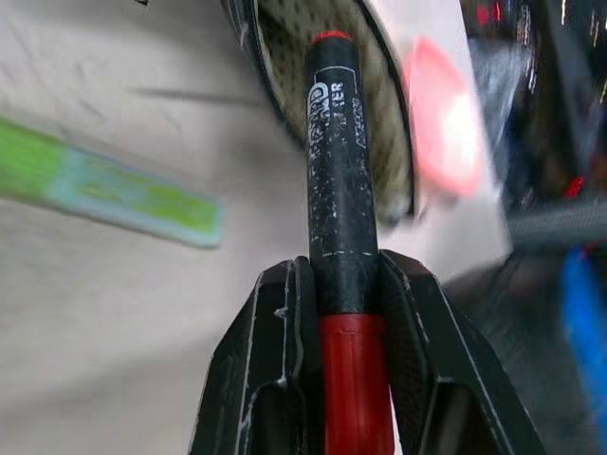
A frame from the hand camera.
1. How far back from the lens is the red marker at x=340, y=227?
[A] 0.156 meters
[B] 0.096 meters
B
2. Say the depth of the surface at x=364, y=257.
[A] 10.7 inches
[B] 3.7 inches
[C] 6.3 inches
B
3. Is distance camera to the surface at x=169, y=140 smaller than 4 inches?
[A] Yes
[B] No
B
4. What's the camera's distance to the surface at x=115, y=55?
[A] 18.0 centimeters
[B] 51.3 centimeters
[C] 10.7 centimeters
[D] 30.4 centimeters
A
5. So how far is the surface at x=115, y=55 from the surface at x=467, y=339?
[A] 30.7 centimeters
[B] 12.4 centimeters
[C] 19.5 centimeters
C
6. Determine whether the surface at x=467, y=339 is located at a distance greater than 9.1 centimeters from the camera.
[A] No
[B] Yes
A
